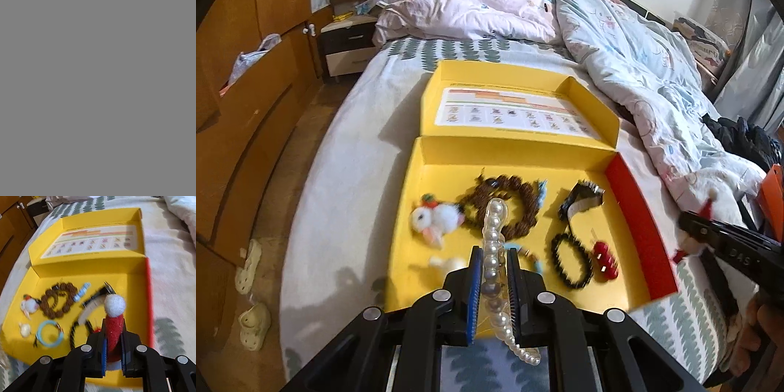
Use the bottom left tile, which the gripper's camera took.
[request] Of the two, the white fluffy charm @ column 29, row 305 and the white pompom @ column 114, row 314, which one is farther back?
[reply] white fluffy charm
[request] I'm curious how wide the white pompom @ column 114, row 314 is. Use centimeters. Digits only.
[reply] 1.4
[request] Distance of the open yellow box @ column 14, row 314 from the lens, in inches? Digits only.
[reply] 10.8
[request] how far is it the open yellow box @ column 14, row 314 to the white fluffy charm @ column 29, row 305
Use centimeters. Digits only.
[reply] 5.8
